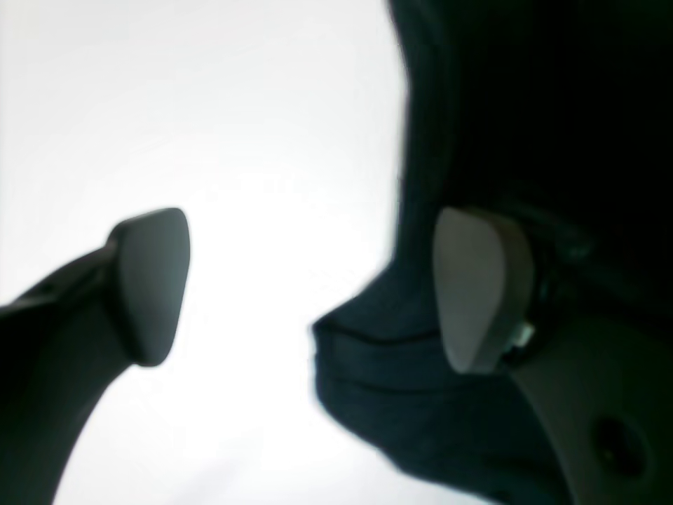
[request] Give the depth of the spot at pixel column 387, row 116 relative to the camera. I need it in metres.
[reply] It's 0.186 metres away.
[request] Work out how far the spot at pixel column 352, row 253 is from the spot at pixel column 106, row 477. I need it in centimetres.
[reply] Somewhere around 31.6 centimetres.
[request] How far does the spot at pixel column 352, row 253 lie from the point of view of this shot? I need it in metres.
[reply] The camera is 0.200 metres from the spot at pixel column 352, row 253.
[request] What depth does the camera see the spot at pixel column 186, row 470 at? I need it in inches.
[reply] Depth: 10.8 inches.
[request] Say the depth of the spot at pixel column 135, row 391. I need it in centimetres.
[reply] Roughly 28.8 centimetres from the viewpoint.
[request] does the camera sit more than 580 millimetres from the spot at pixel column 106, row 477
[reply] Nope
